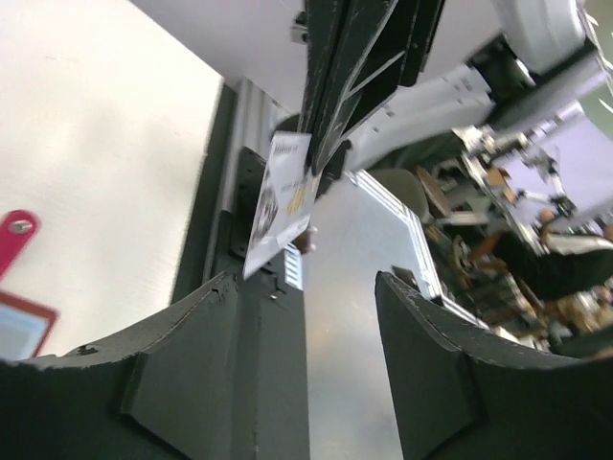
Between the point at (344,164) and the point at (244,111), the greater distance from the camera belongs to the point at (244,111).
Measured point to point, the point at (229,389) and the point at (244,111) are 444 mm apart.
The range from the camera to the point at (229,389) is 330 mm.
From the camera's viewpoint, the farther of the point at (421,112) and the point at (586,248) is the point at (586,248).
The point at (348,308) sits 543 mm from the camera.
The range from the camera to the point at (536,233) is 2864 mm.
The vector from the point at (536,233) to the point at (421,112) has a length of 2932 mm.
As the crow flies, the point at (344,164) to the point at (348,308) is 221 mm.
